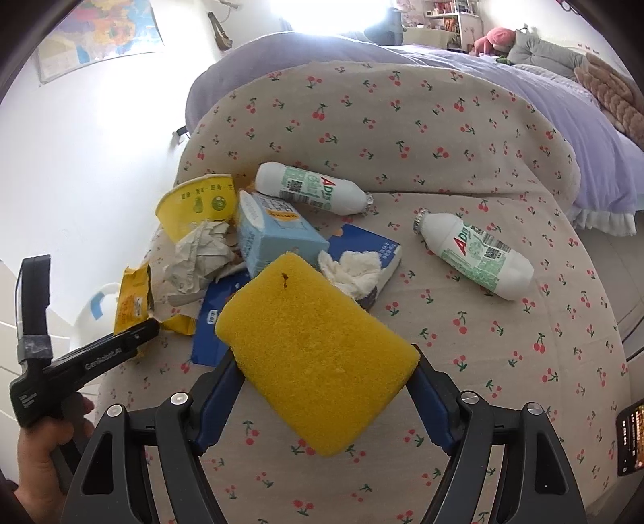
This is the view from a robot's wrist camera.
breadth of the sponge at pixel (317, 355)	2.2 in.
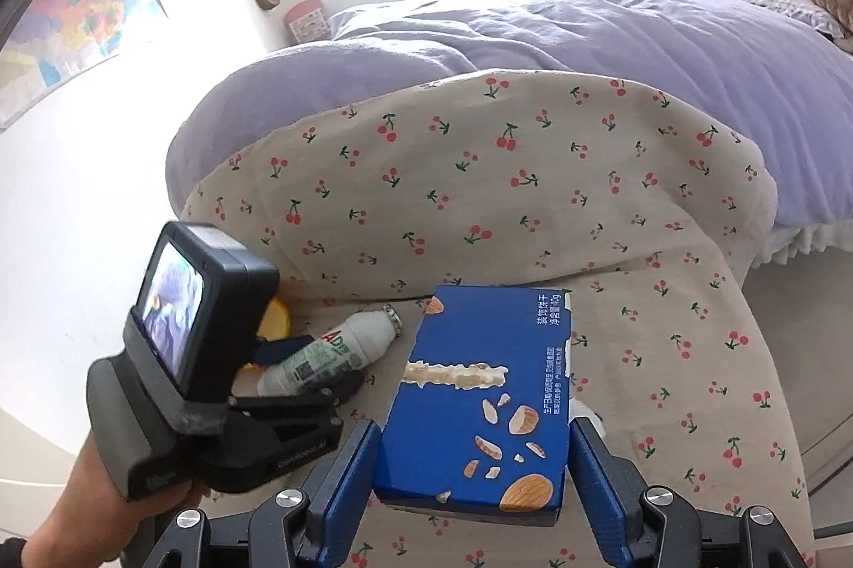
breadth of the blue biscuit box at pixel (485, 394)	2.2 in.
